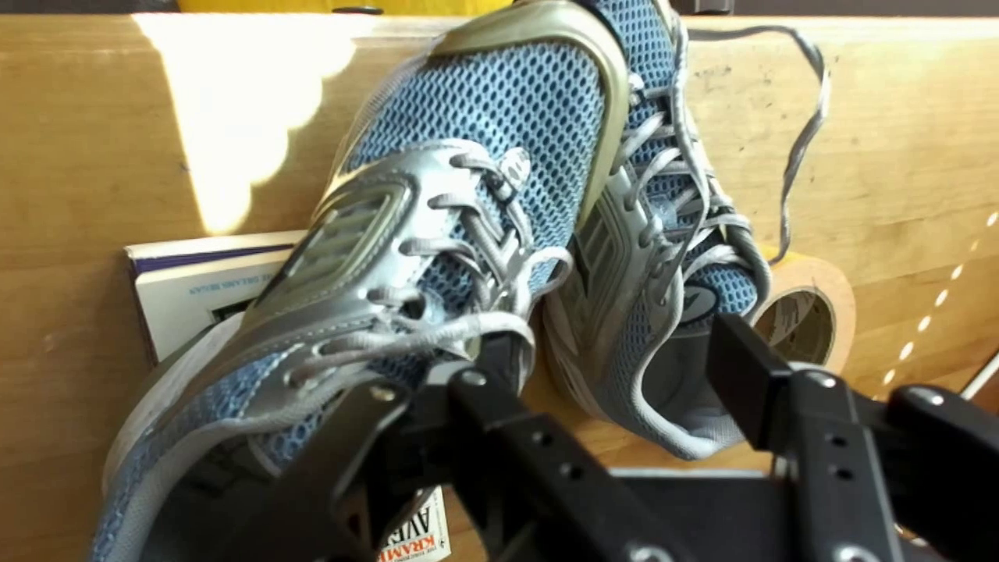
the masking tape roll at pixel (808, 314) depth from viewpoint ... 39.1 centimeters
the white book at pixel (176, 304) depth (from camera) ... 22.6 centimeters
